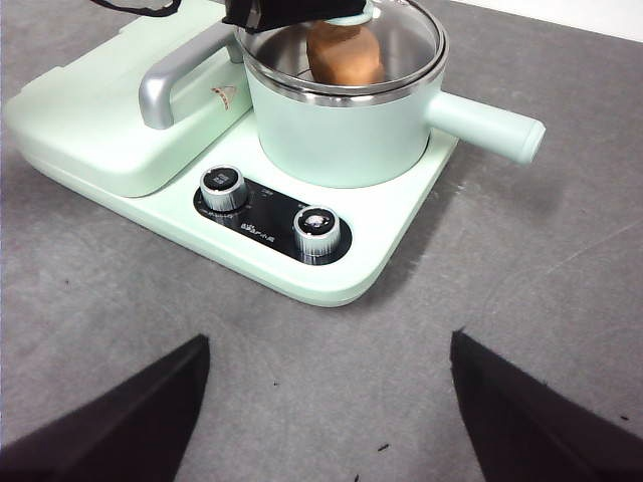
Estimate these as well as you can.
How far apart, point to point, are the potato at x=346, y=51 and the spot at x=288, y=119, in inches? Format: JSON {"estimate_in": 2.8}
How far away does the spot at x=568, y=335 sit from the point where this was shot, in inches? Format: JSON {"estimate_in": 13.6}
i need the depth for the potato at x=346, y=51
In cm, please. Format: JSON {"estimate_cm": 34.4}
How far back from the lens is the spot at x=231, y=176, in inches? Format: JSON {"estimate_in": 13.7}
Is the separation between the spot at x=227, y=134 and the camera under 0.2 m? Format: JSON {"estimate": false}
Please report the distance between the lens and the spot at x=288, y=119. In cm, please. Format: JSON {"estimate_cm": 33.0}
